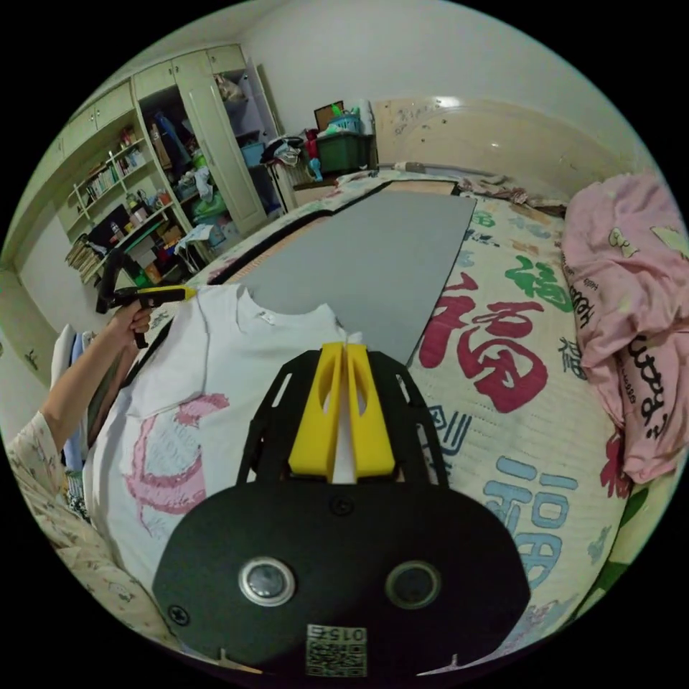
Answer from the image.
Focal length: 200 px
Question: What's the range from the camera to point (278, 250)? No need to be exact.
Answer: 81 cm

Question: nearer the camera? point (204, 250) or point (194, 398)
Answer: point (194, 398)

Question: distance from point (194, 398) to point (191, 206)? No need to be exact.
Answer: 377 cm

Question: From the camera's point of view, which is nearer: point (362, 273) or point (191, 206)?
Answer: point (362, 273)

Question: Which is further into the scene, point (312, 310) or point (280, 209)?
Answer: point (280, 209)

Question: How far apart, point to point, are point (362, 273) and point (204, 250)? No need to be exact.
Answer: 371 cm

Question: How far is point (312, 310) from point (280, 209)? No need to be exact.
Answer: 401 cm

